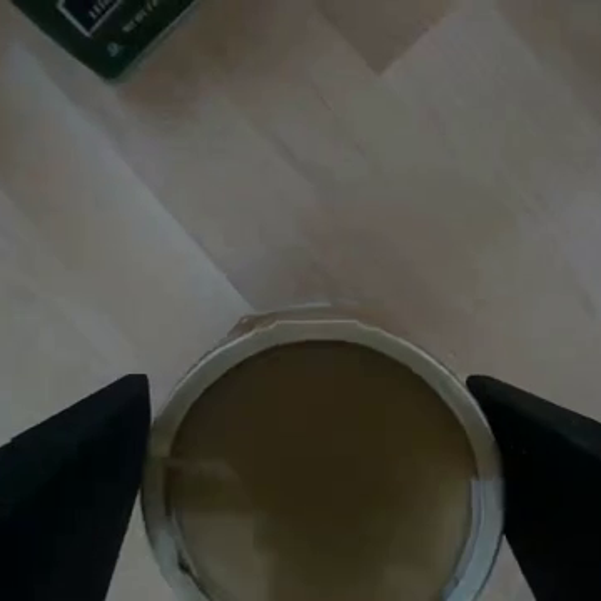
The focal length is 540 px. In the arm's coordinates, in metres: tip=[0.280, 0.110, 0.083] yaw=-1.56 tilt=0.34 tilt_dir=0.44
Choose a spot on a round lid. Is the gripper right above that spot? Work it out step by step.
Round lid: pixel (323, 443)
Spot straight below the gripper: (308, 394)
Error right in the image ≈ 0.003 m
Error up in the image ≈ -0.003 m
Image right, in the arm's axes = (cos(yaw), sin(yaw)) = (cos(-1.56), sin(-1.56)) = (0.011, -1.000)
Image up, in the arm's axes = (-sin(yaw), cos(yaw)) = (1.000, 0.011)
Move = error right × image right + error up × image up = 0.003 × (0.011, -1.000) + (-0.003) × (1.000, 0.011) = (-0.003, -0.003) m
New position = tip + move = (0.280, 0.110) + (-0.003, -0.003) = (0.277, 0.107) m
Distance to move = √((-0.003)² + (-0.003)²) = 0.004 m
Lined up (within 0.02 m)? 0.004 < 0.02, so yes
